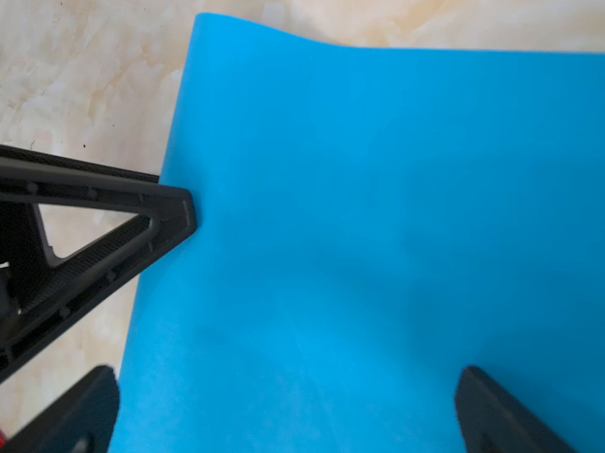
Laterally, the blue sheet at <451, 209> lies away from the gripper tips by 5 cm right.
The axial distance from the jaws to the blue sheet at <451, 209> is 3 cm.
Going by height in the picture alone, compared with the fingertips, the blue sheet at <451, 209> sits higher.
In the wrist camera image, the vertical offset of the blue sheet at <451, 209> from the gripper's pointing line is 4 cm up.
